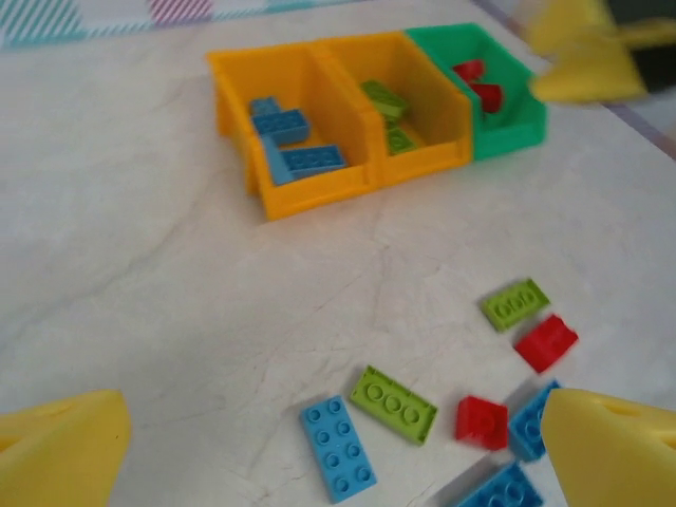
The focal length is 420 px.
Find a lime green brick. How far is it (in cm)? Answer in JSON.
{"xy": [397, 407], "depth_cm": 31.7}
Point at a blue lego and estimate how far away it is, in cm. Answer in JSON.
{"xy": [287, 127], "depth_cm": 45.0}
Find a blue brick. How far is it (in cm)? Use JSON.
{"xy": [341, 458], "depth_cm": 28.0}
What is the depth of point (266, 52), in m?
0.426
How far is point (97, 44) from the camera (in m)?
0.508
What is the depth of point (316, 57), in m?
0.434
